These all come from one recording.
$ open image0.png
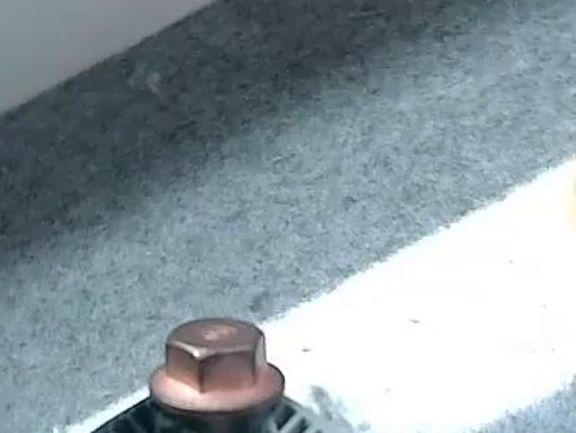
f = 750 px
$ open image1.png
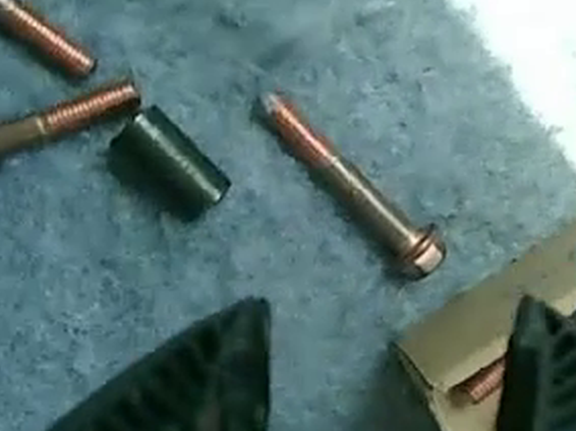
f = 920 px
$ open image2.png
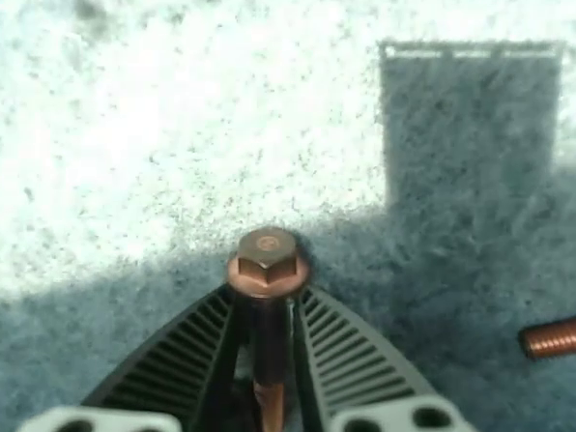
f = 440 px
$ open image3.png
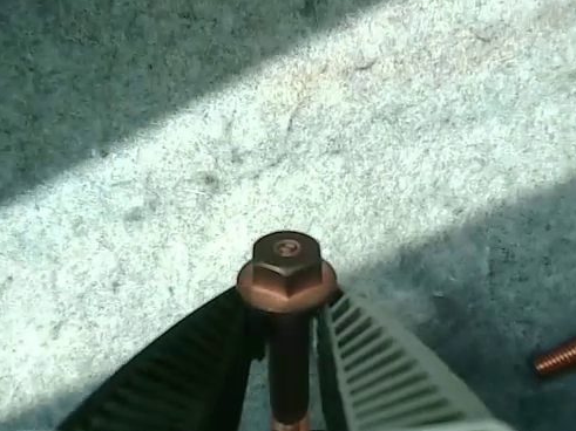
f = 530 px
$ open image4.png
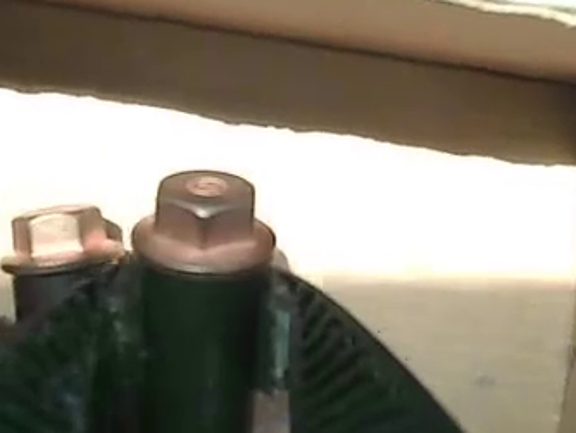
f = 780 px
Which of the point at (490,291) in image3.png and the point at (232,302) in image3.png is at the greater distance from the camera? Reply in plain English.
Seen from the camera, of the point at (490,291) in image3.png and the point at (232,302) in image3.png the further one is the point at (490,291) in image3.png.
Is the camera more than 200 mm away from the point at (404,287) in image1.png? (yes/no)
Yes
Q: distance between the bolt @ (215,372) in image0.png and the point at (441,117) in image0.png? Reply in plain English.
In the real scene, the bolt @ (215,372) in image0.png and the point at (441,117) in image0.png are separated by 275 mm, point to point.
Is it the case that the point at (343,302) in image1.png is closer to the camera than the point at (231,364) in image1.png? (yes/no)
No
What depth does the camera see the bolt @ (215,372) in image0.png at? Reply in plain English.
Looking through the camera, the bolt @ (215,372) in image0.png is about 120 mm away.
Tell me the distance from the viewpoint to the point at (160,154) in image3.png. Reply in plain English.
By my estimate, the point at (160,154) in image3.png is 207 mm from the camera.
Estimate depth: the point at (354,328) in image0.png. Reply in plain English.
From the lens, the point at (354,328) in image0.png is about 311 mm away.
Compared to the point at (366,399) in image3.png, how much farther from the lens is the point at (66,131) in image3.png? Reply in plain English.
Seen from the camera, the point at (66,131) in image3.png lies further off than the point at (366,399) in image3.png by about 125 mm.
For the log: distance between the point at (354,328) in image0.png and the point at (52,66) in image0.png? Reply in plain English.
The real-world distance between the point at (354,328) in image0.png and the point at (52,66) in image0.png is approximately 215 mm.
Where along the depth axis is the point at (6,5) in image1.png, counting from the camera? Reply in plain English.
The camera sees the point at (6,5) in image1.png at a depth of 265 mm.
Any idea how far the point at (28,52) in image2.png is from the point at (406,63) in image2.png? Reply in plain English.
The point at (406,63) in image2.png lies at a distance from the point at (28,52) in image2.png of about 79 mm.
